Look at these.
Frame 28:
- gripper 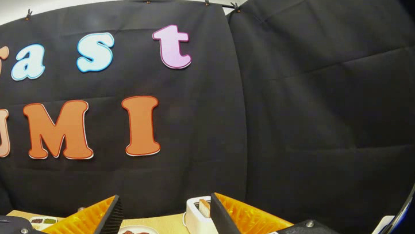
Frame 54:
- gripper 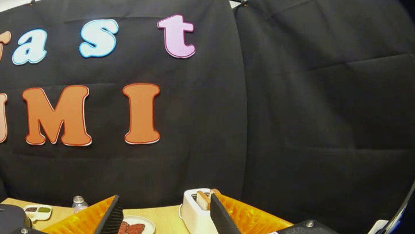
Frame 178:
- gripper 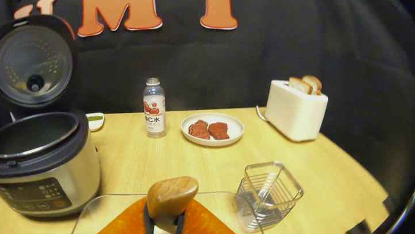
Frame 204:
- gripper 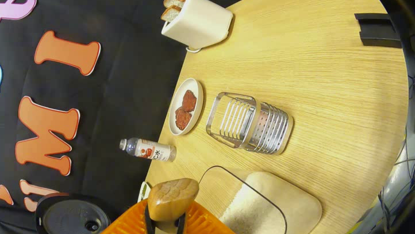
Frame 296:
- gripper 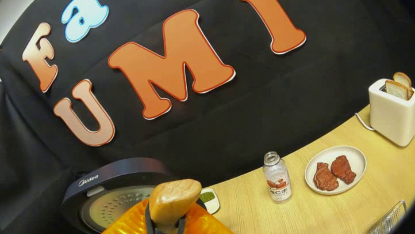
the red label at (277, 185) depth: 43cm.
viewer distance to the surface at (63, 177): 70cm.
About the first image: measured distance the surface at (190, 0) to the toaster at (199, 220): 127cm.
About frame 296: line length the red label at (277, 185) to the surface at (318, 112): 41cm.
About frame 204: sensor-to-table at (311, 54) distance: 26cm.
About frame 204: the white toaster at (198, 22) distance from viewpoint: 42cm.
